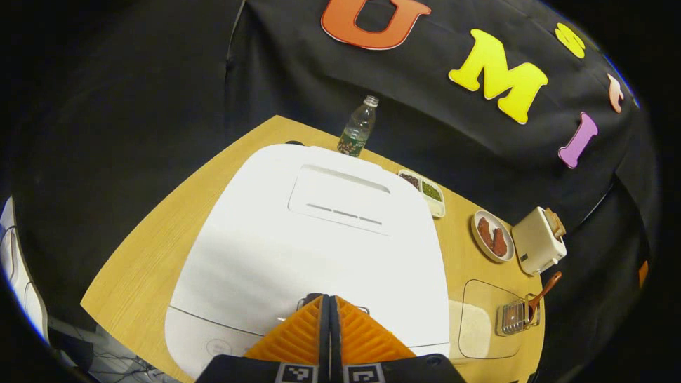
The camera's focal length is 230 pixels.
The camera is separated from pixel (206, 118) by 0.66 meters.
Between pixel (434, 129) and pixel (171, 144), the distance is 0.87 meters.
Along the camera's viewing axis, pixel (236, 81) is 0.64 meters out.
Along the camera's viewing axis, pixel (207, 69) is 0.52 meters out.
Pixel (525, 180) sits 0.66 meters from the camera.
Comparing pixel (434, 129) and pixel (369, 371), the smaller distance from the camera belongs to pixel (369, 371).
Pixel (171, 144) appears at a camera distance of 0.59 meters.
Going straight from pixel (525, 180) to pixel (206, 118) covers 1.22 meters.
